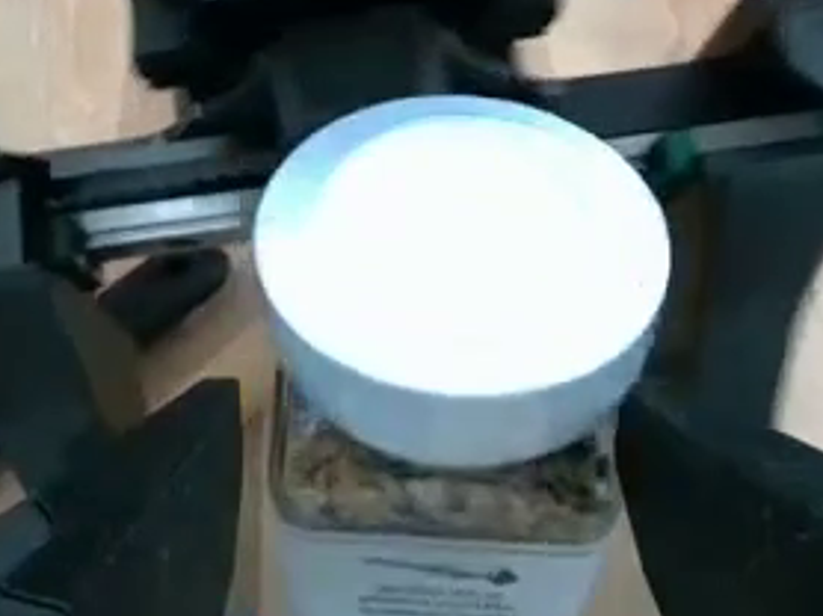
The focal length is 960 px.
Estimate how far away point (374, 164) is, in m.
0.10
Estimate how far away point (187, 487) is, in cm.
8.1
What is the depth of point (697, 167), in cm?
13.1
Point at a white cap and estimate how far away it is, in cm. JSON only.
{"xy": [460, 232], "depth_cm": 9.7}
